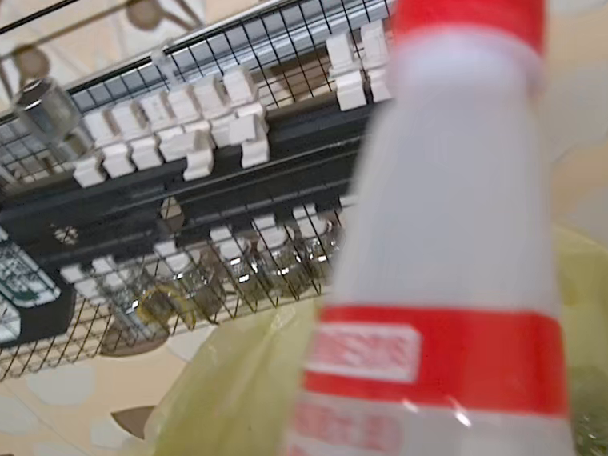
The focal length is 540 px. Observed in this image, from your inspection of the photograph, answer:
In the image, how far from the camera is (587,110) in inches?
15.79

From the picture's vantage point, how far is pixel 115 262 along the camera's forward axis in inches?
11.93

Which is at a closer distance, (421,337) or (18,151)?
(421,337)

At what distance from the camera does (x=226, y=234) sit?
0.284 metres

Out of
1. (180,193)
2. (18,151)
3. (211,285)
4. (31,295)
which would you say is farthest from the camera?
(18,151)

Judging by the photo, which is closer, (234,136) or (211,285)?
(234,136)

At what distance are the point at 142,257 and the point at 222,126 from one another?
0.294 feet

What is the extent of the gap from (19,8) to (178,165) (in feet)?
0.706

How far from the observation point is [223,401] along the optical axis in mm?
327

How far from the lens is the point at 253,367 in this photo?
1.129ft

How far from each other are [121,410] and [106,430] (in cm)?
4.1

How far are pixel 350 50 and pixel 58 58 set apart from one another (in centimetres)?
26.6

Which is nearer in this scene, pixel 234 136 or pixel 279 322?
pixel 234 136

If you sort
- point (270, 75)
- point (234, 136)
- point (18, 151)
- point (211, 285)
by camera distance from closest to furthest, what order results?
point (234, 136) → point (211, 285) → point (270, 75) → point (18, 151)

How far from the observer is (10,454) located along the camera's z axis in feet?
2.172

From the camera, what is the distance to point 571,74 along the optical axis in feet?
1.276

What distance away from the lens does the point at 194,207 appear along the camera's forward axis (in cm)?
27.2

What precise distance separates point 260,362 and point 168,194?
13.0 centimetres

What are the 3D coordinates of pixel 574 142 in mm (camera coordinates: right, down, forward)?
(216, -63, 416)

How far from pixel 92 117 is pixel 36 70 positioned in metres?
0.194

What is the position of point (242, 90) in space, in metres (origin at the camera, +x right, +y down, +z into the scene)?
(-0.024, -0.054, 0.242)

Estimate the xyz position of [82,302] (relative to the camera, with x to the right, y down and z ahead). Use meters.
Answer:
(-0.127, 0.042, 0.328)

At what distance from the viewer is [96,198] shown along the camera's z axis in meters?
0.275
